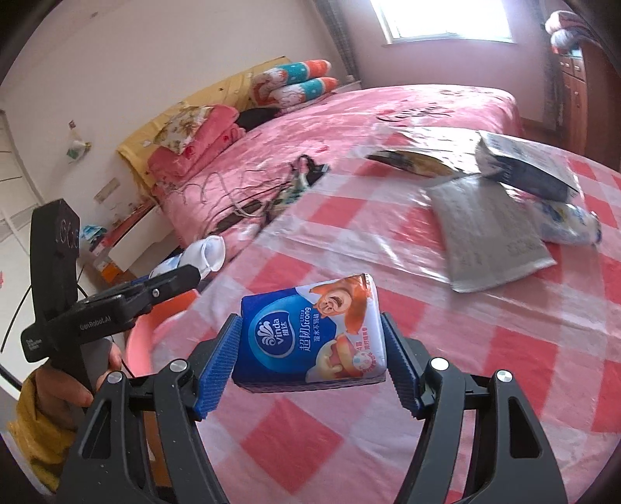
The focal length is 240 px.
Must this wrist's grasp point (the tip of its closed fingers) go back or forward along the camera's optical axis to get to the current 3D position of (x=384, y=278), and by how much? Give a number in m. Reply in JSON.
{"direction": "forward", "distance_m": 0.063}

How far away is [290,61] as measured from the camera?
198.1cm

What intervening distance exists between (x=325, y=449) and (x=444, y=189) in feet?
0.813

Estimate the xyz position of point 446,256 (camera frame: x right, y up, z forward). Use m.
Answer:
(0.114, 0.001, 0.182)

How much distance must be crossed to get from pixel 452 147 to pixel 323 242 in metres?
0.268

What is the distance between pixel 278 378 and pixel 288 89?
2098mm

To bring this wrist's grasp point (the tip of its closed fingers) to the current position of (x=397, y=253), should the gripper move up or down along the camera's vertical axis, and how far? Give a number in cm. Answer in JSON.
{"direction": "up", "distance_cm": 4.0}

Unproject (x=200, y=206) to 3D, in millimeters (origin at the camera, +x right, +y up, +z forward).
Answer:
(-421, 190, 811)

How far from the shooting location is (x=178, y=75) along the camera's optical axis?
1391 mm

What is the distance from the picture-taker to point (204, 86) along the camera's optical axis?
5.238 ft

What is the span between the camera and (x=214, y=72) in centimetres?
158.7

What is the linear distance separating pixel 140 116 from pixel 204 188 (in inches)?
52.22

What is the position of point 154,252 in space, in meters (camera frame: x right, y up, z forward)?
(-1.186, 0.028, 1.509)

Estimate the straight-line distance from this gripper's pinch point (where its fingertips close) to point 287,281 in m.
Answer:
0.106

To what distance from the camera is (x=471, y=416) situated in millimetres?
93

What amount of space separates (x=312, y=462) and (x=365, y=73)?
319.2cm

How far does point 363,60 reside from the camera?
2.080m

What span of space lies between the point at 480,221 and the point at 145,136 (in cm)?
218.1

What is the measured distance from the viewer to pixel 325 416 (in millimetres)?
131

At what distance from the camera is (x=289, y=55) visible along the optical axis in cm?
194.6

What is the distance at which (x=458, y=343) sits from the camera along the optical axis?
13.0cm

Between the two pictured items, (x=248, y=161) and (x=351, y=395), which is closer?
(x=351, y=395)

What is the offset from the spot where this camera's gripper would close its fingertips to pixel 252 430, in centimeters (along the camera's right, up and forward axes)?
(-4.5, -8.9, 0.7)

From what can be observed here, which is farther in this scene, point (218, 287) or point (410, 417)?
point (218, 287)

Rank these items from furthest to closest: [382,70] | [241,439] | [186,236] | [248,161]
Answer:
[382,70]
[248,161]
[186,236]
[241,439]

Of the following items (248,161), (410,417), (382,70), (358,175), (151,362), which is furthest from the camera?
(382,70)

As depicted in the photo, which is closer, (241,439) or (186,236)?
(241,439)
